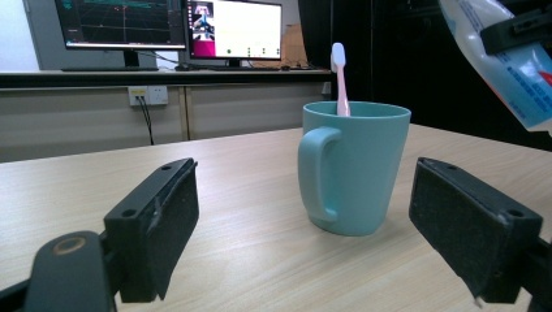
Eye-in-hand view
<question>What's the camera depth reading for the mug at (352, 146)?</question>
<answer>About 7.8 in.</answer>
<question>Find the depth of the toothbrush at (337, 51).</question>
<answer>About 11.2 in.</answer>
